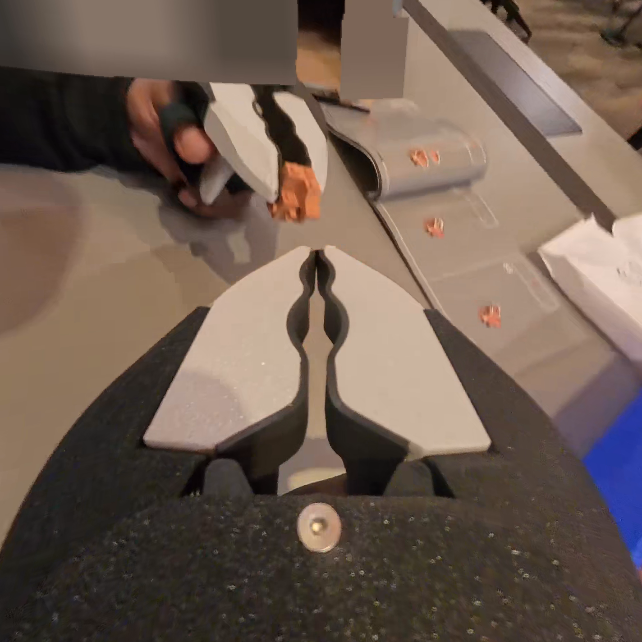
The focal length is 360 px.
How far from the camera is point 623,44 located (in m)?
2.888

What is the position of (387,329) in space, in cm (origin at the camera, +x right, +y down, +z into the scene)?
(1.6, 0.2, 9.0)

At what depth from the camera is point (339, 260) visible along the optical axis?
114 mm

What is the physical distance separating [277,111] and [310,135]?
0.024 meters

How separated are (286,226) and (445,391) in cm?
25.5

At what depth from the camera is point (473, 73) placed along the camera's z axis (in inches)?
19.23

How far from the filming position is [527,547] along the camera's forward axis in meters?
0.052

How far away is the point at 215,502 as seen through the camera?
55 mm

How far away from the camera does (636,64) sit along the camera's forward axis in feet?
9.148

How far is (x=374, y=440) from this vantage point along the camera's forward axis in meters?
0.070

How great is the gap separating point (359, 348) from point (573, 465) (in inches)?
1.70

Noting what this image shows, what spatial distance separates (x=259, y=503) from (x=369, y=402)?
28 millimetres

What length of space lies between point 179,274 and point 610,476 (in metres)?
0.302

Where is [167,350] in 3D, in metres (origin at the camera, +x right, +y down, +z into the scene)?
(-0.035, 0.006, 0.083)

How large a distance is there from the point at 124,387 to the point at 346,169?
32.9 centimetres

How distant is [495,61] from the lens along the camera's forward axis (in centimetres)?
51.9

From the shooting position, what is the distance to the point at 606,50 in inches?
109.60

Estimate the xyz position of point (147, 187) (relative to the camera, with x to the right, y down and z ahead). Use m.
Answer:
(-0.145, -0.113, 0.291)
